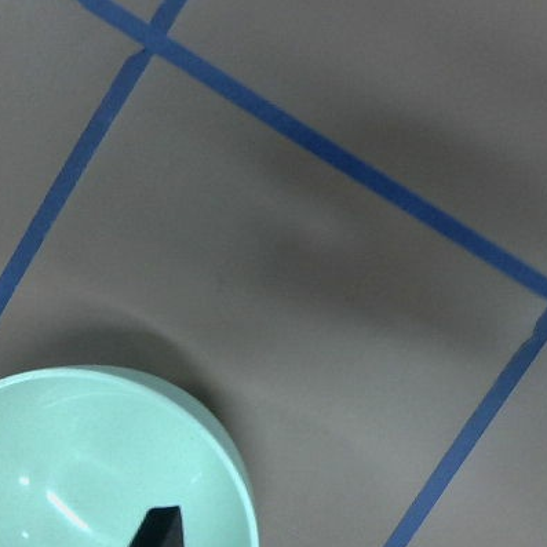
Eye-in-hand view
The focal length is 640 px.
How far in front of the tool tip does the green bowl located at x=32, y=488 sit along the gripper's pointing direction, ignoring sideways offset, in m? Roughly 0.145 meters.
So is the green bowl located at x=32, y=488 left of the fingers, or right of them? Left, judging by the image.
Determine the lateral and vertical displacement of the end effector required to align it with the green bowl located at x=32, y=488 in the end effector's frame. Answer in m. It's 0.156 meters to the left and 0.058 meters down in the gripper's frame.
